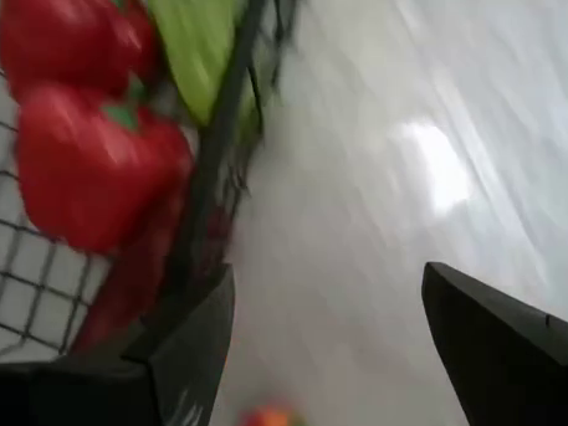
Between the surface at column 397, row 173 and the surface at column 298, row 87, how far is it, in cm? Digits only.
7.0
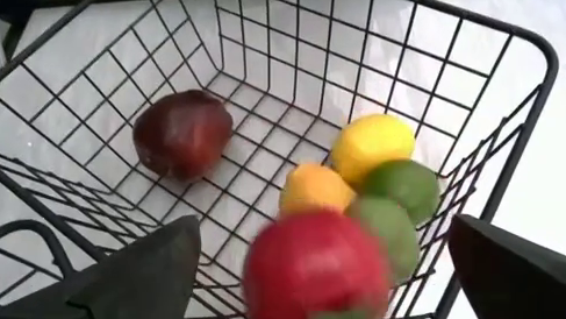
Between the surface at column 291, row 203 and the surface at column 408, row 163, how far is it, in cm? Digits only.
8.0
